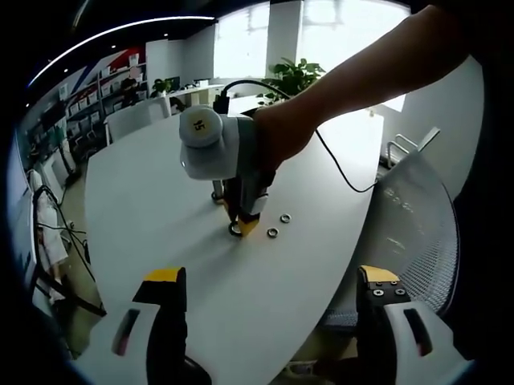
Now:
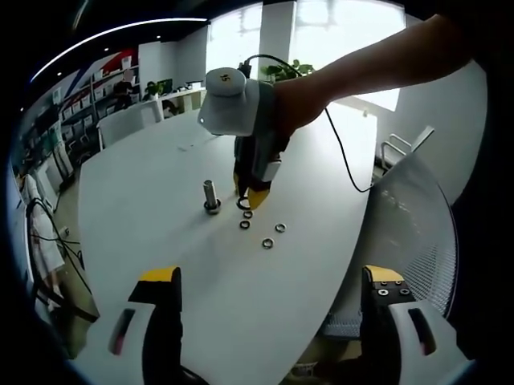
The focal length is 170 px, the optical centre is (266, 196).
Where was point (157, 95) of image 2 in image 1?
[165, 92]
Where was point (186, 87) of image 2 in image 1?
[194, 85]
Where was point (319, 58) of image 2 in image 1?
[326, 58]
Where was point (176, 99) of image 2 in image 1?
[183, 97]
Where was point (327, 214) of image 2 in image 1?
[330, 210]
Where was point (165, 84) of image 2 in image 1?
[173, 82]
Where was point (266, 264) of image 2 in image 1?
[269, 255]
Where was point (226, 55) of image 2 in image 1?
[234, 54]
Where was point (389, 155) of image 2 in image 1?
[395, 155]
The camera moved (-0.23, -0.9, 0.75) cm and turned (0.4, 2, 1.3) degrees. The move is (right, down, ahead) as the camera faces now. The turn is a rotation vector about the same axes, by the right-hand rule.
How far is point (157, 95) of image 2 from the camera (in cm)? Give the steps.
In image 1: (165, 92)
Lens distortion: too large to triangulate
Depth by eye ~ 197.6 cm
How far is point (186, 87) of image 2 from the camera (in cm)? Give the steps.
In image 1: (194, 85)
Lens distortion: too large to triangulate
Depth by eye ~ 250.8 cm
